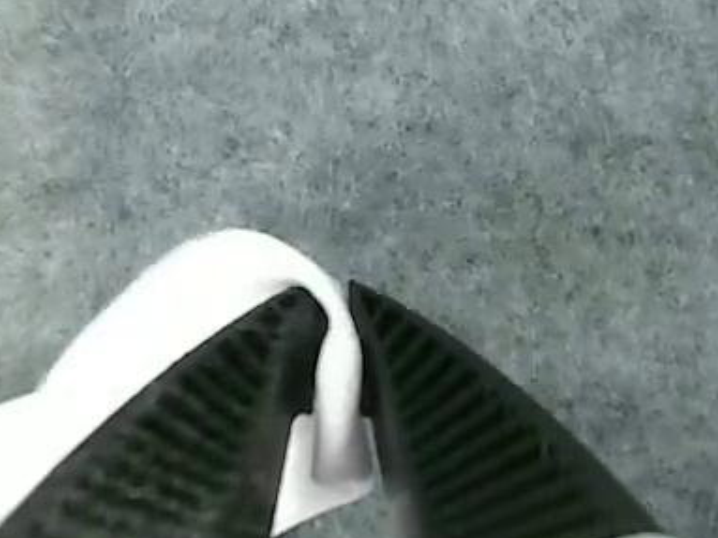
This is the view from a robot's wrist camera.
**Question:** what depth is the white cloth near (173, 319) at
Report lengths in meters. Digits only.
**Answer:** 0.157

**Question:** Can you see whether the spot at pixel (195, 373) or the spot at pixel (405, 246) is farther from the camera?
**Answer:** spot at pixel (405, 246)

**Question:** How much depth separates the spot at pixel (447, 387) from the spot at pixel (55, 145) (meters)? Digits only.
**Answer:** 0.057

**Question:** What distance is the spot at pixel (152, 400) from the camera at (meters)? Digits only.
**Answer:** 0.107

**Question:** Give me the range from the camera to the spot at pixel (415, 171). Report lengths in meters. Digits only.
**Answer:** 0.171

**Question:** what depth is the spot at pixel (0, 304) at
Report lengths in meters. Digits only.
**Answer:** 0.170

